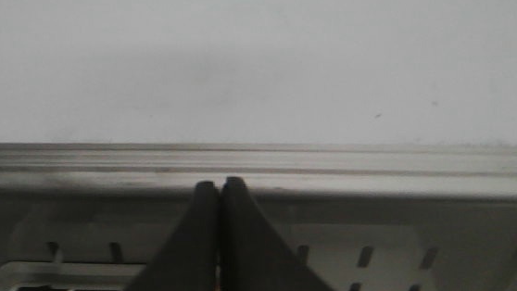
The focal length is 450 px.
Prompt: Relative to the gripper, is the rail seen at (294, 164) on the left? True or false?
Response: False

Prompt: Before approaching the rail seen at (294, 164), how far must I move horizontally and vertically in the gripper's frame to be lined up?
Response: 1.1 inches to the right; 0.8 inches down

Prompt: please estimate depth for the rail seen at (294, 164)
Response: Roughly 7.1 inches

